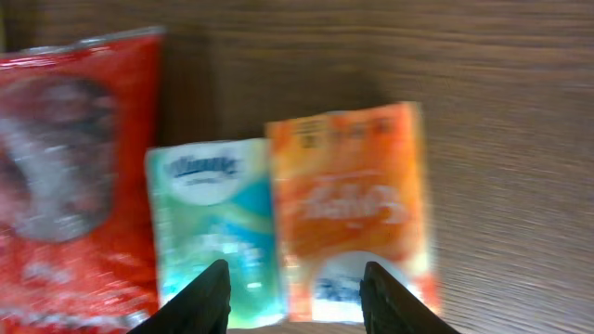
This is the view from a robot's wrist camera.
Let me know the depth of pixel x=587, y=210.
0.107 meters
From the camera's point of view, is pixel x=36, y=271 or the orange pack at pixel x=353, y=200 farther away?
Pixel x=36, y=271
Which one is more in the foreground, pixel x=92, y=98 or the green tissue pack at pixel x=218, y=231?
The green tissue pack at pixel x=218, y=231
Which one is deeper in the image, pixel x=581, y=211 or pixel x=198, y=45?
Pixel x=198, y=45
